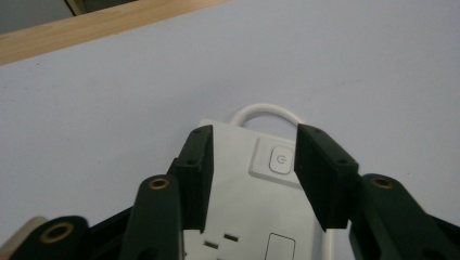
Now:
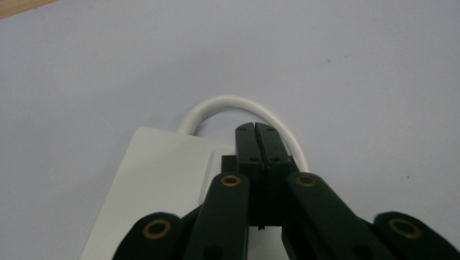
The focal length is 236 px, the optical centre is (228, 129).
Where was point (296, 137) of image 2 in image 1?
hidden
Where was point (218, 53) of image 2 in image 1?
[256, 73]
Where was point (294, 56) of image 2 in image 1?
[316, 79]
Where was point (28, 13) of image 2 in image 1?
[111, 37]
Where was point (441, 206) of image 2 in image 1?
[432, 195]
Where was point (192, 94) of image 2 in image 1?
[236, 102]
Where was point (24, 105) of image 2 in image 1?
[109, 102]
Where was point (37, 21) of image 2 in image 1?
[117, 43]
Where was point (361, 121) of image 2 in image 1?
[369, 129]
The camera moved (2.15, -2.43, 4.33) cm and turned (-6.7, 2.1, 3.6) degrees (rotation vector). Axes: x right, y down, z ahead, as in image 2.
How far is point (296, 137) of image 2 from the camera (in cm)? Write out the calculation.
Match in image 1: hidden, so can't triangulate
Estimated depth ≈ 14.0 cm
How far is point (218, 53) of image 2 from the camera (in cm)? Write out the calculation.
Match in image 1: (256, 73)
Lens distortion: small
Without the rotation = (256, 73) rotated by (6.7, -2.1, -3.6) degrees = (244, 42)
Parallax in x = 244 − 218 = 26 px
Pixels from centre = 244 − 228 = 16 px
Depth = (focal length × move right − pixels from centre × move ahead) / parallax = (236 × 2.15 − 16 × 4.33) / 26 = (507.4 − 69.28) / 26 = 438.12 / 26 = 16.9 cm
